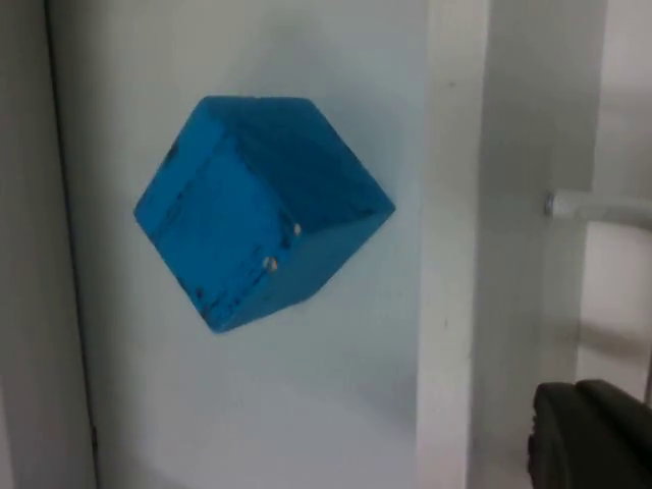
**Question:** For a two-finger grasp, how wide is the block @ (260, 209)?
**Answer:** 7 cm

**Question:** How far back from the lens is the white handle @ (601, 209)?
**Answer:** 16 cm

